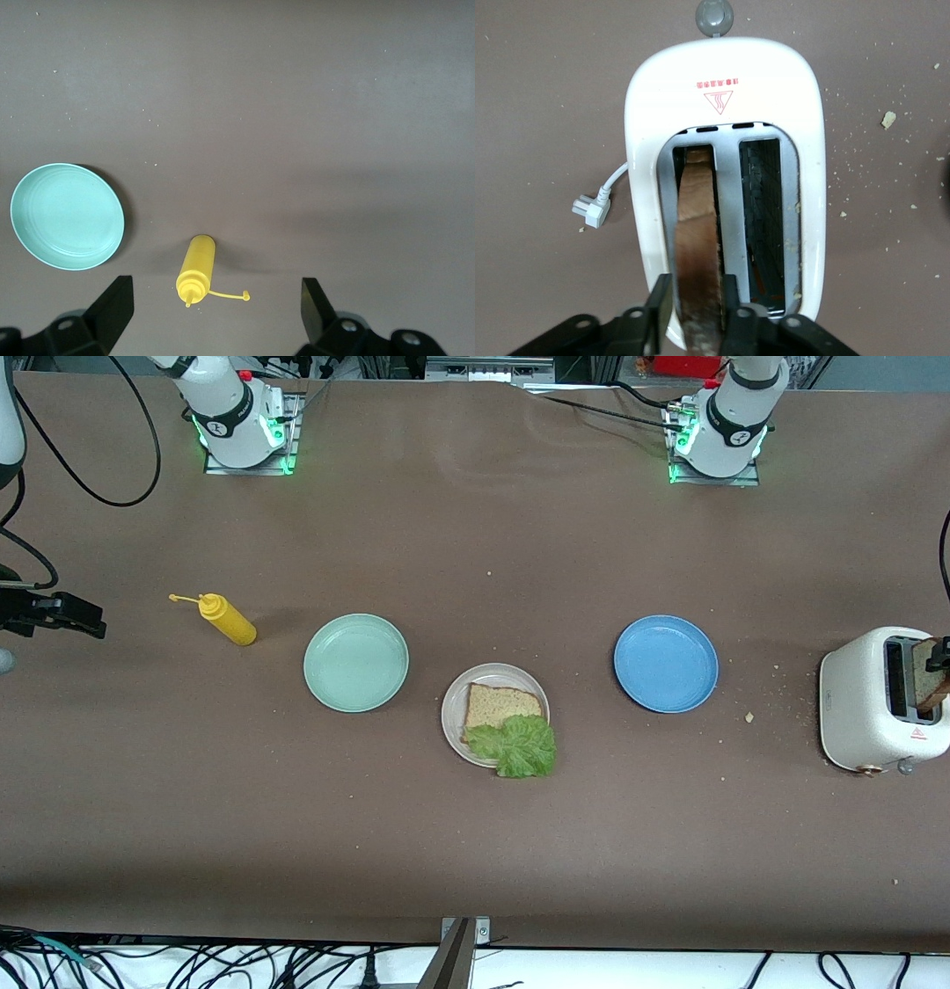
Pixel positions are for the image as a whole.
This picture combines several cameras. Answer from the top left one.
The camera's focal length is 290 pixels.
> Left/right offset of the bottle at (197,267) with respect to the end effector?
Left: 1.8in
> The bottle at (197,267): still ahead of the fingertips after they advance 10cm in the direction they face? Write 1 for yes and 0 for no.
1
